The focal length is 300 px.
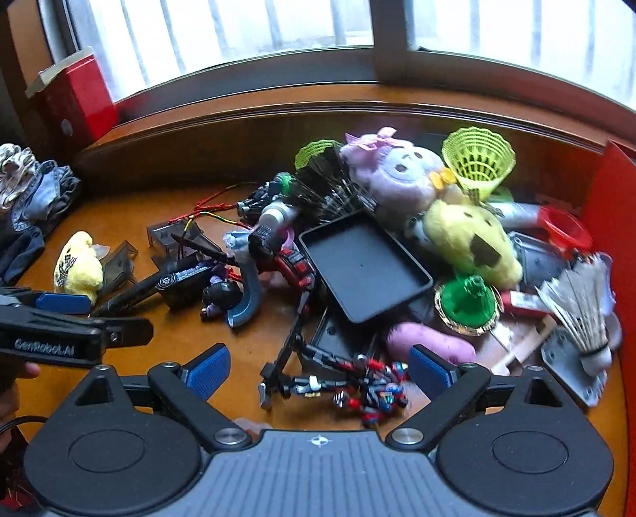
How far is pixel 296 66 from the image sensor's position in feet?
1.296

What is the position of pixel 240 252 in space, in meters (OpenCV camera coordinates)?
(-0.057, -0.005, 0.216)

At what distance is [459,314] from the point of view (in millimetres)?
186

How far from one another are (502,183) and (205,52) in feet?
1.970

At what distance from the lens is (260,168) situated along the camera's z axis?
1.248ft

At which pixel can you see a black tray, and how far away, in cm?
(363, 266), 22.4 cm

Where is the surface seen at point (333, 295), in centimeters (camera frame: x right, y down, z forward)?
(1.0, 2.4, 19.9)

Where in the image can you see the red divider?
(616, 276)

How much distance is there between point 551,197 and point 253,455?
388 mm

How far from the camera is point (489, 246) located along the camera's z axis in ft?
0.640

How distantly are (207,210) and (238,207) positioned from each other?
5.6cm

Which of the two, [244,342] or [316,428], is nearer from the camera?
[316,428]

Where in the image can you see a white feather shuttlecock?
(581, 309)

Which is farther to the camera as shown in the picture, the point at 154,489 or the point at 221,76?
the point at 221,76

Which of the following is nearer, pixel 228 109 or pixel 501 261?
pixel 501 261

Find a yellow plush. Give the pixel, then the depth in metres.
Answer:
[471, 240], 0.197 metres

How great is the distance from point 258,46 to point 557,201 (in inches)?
22.12

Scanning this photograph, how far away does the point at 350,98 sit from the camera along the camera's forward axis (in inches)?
12.09

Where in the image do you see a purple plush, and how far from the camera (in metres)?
[399, 174], 0.222 metres

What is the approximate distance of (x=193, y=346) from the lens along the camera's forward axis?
0.733ft

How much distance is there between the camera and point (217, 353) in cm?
10.9

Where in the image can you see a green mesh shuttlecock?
(476, 159)

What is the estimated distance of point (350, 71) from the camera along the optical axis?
0.378m
